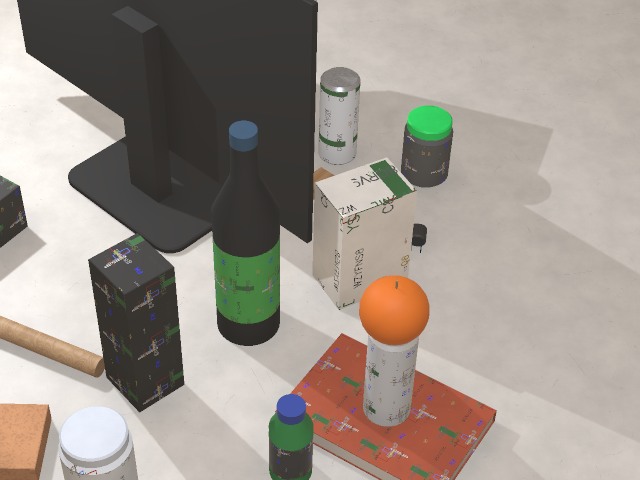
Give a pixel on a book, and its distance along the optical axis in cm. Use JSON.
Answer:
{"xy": [403, 446], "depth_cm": 134.6}

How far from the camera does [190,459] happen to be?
1.353 m

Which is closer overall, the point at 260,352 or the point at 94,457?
the point at 94,457

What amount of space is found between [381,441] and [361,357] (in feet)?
0.395

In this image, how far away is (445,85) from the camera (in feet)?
6.045

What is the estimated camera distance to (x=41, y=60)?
171.5cm

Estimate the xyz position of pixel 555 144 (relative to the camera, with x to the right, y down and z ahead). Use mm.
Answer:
(334, -135, 1751)

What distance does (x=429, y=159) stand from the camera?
5.368 ft

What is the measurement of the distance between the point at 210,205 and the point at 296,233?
193 mm

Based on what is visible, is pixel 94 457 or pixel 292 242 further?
pixel 292 242

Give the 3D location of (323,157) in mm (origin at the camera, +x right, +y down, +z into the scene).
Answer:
(5, -114, 1705)

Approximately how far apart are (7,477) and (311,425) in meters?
0.332

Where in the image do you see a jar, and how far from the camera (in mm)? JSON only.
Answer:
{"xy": [427, 146], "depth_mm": 1621}

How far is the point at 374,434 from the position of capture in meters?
1.357

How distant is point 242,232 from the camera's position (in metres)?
1.340

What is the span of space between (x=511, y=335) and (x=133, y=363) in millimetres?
461

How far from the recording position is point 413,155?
164.0 cm

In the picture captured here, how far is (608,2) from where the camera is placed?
6.595 feet

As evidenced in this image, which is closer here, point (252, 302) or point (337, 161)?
point (252, 302)
